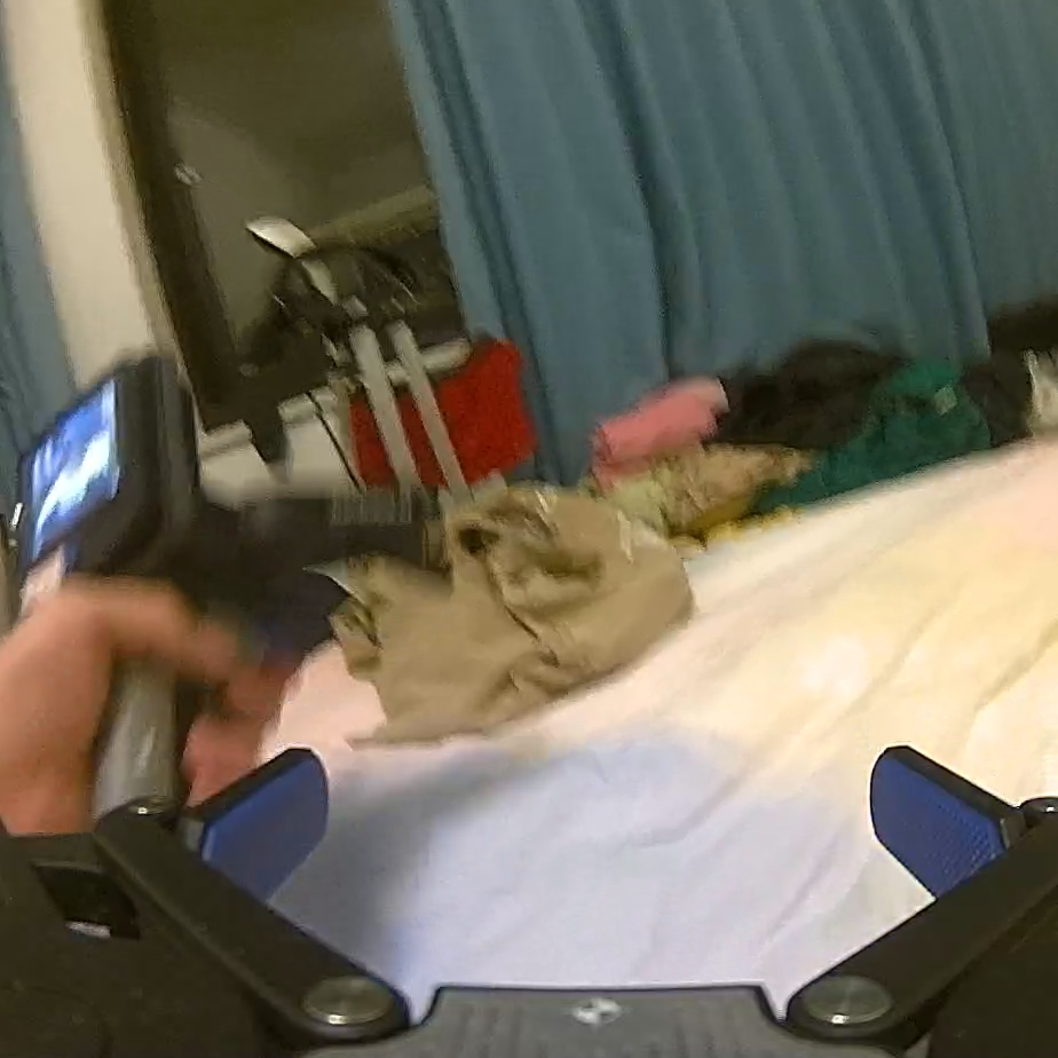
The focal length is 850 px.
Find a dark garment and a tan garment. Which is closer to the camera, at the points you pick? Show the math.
Dark garment: pixel (805, 403), depth ≈ 132.8 cm
Tan garment: pixel (558, 590), depth ≈ 54.1 cm
Compare the depths: 54.1 < 132.8
Closer to the camera: tan garment
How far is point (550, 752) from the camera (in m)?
0.432
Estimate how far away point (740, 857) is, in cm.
33.1
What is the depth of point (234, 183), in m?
1.637
